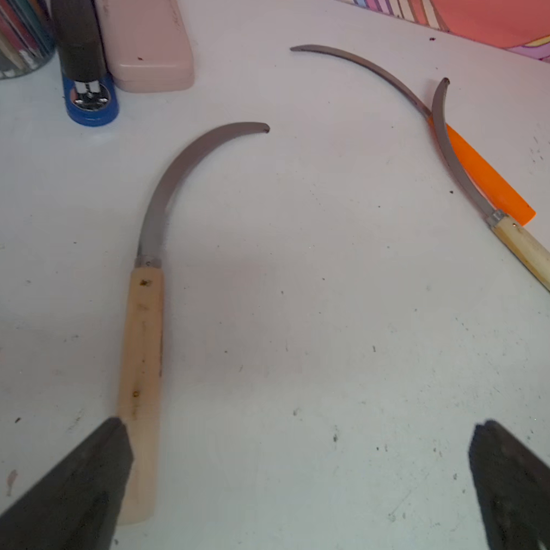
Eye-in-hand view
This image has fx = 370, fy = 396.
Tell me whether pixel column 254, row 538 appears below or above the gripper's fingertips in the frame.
Below.
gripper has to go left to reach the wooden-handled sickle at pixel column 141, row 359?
Yes.
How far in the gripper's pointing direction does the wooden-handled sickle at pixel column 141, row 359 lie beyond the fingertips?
95 millimeters.
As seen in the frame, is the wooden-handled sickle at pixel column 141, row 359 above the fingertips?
Yes.
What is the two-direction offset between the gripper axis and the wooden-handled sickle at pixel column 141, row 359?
Left by 89 millimeters, then down by 68 millimeters.
